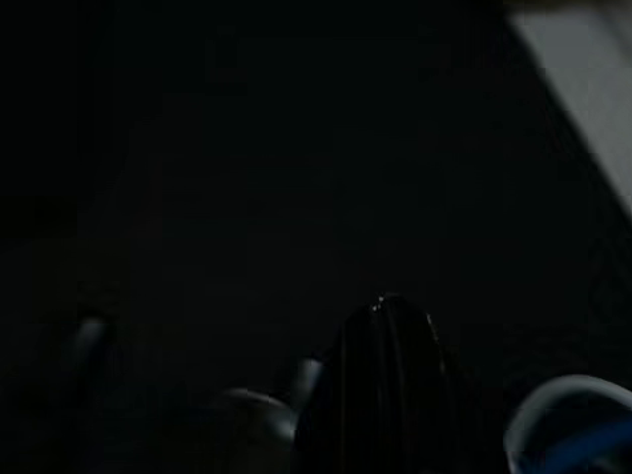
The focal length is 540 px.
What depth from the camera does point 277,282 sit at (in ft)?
2.06

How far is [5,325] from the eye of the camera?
62.1 centimetres

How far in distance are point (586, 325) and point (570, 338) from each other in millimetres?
26

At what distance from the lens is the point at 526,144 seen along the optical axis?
66.5 cm

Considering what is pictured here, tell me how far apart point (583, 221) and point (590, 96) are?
16.7 centimetres

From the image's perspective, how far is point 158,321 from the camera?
621mm

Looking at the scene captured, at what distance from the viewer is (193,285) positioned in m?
0.63

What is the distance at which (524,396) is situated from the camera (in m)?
0.62

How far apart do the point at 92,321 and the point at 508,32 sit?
63.1 centimetres

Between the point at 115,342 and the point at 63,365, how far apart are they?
0.203ft

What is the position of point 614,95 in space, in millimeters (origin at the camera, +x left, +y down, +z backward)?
(-390, -185, -678)

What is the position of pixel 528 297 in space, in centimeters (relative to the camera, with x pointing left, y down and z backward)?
(-25.6, 7.2, -63.9)

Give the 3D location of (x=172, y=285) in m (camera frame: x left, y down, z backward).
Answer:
(0.164, 0.055, -0.626)

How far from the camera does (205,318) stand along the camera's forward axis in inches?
24.48

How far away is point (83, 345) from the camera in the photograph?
61.6 cm

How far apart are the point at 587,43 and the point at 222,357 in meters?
0.61

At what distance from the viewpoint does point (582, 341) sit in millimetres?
632

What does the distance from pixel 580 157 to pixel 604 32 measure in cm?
18.4
